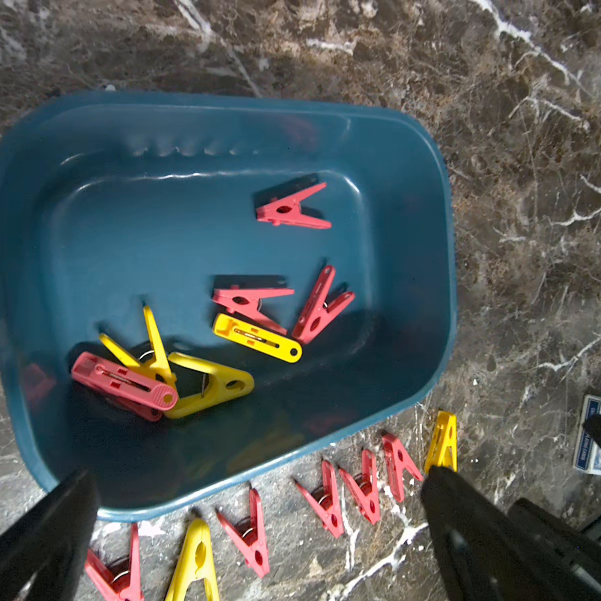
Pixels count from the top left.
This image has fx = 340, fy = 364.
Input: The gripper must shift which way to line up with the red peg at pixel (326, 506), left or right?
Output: From what I can see, right.
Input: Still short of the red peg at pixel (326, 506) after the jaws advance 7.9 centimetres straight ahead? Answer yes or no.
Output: yes
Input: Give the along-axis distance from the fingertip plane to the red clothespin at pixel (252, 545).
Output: I'd say 6.9 centimetres.
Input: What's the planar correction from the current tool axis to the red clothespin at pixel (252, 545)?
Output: The gripper should go 0.2 centimetres to the left and 16.0 centimetres down.
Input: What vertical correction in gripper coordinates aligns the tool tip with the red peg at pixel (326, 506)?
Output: The TCP, moving up or down in the end effector's frame to center on the red peg at pixel (326, 506), needs to go 16.8 centimetres down.
